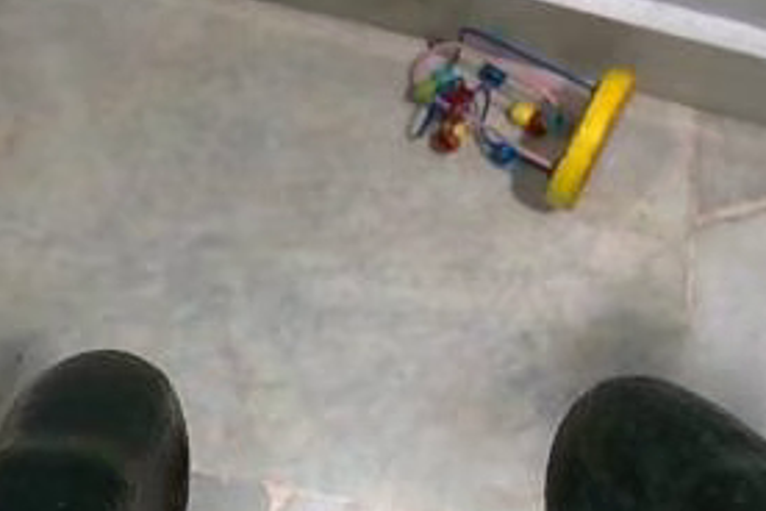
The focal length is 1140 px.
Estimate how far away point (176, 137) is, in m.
0.682
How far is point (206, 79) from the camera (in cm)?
68.9
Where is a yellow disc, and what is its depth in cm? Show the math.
Position in the image: (617, 87)
Endpoints: (554, 207), (624, 71)
Apparent size = √((624 − 554)² + (207 − 71)²) = 153 px
Physical size ≈ 8.3 cm
Depth = focal length × physical size / apparent size = 1140 × 8.3 / 153 = 61.8 cm
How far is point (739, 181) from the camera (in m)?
0.714
